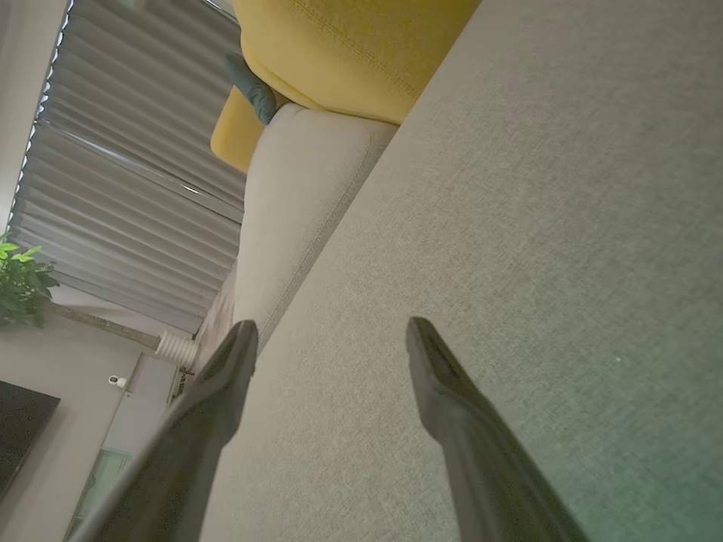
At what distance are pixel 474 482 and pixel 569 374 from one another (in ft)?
0.307

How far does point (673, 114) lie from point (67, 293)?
4492mm

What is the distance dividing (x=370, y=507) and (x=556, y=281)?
140mm

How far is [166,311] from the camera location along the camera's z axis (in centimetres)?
395.0

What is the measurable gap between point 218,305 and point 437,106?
3646 mm

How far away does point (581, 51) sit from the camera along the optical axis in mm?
207

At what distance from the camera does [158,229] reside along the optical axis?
360.4cm

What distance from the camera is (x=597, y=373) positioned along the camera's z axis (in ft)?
0.431

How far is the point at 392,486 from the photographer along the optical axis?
0.177 m

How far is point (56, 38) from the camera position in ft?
9.206

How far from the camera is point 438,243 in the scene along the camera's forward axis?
22.8cm

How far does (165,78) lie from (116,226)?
4.763 feet

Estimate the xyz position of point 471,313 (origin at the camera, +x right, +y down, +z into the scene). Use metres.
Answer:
(0.053, 0.021, 0.184)

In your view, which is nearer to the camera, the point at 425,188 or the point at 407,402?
the point at 407,402

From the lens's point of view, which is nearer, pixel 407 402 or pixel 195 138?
pixel 407 402

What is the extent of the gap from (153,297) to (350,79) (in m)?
4.029

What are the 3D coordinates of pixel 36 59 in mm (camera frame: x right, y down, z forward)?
(-2621, -1726, 2807)

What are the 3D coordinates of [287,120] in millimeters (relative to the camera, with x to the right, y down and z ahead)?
(-319, -639, 1613)

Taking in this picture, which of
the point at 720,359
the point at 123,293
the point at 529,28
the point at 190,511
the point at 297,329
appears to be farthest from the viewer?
the point at 123,293

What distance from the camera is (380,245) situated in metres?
0.289

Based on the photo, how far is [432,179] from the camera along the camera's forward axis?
270mm

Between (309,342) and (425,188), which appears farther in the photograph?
(309,342)

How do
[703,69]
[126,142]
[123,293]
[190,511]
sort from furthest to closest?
1. [123,293]
2. [126,142]
3. [703,69]
4. [190,511]
